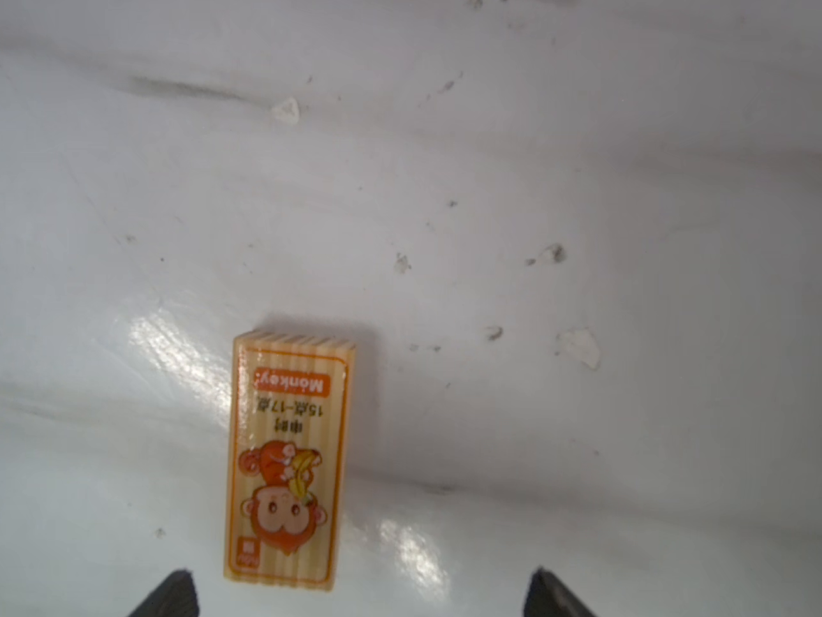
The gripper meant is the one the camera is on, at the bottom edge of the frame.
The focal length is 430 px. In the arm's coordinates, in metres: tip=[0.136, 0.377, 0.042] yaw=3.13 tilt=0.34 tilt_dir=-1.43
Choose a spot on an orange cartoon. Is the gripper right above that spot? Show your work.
Orange cartoon: pixel (286, 516)
Spot straight below the gripper: (359, 524)
Offset right in the image: about -0.018 m
Offset up in the image: about 0.009 m
Image right, in the arm's axes = (cos(yaw), sin(yaw)) = (cos(3.13), sin(3.13)) = (-1.000, 0.012)
Image up, in the arm's axes = (-sin(yaw), cos(yaw)) = (-0.012, -1.000)
Move = offset right * image right + offset up * image up = -0.018 * (-1.000, 0.012) + 0.009 * (-0.012, -1.000) = (0.018, -0.009) m
Target = tip + move = (0.136, 0.377) + (0.018, -0.009) = (0.154, 0.368) m
Length of the move = sqrt(0.018^2 + (-0.009)^2) = 0.02012 m
Lined up (within 0.02 m)? 0.02012 >= 0.02, so no
